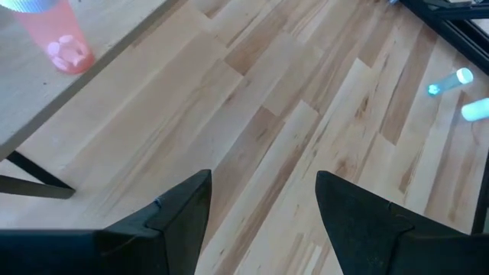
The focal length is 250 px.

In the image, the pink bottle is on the left.
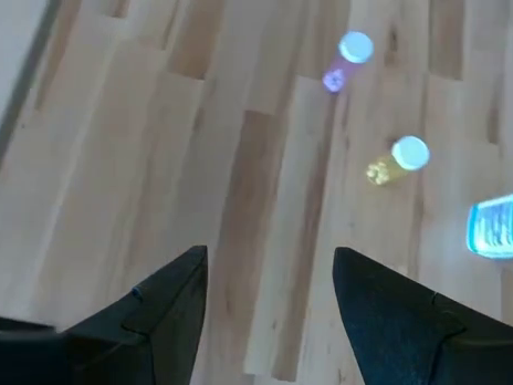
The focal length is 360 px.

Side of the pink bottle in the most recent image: right.
